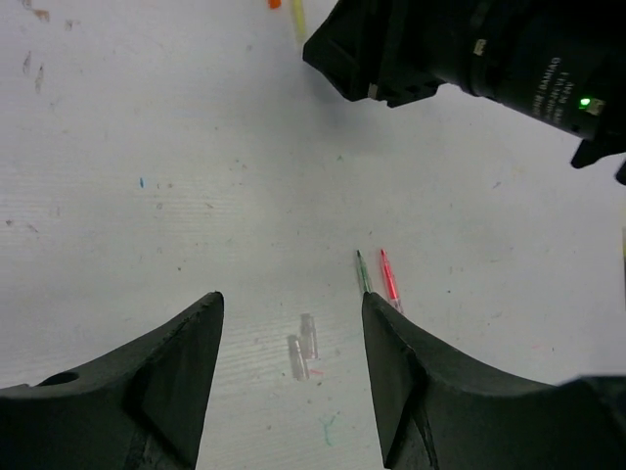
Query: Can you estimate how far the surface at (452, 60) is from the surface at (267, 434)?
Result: About 0.279m apart.
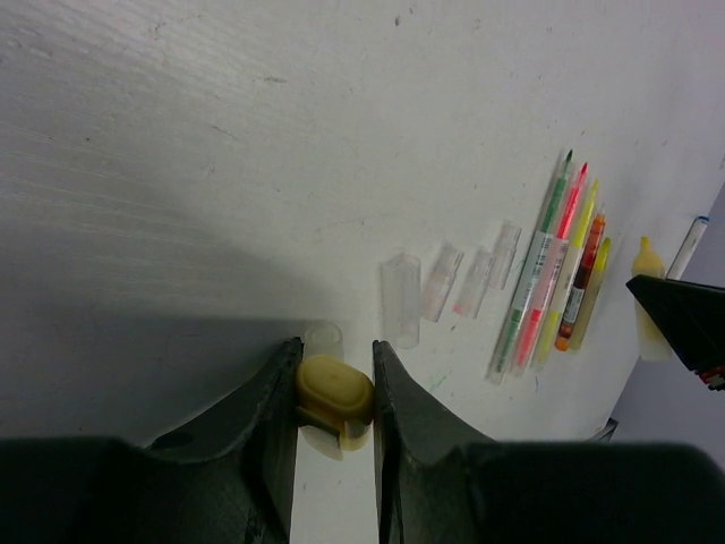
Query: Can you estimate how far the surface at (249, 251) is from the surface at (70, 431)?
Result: About 0.063m apart.
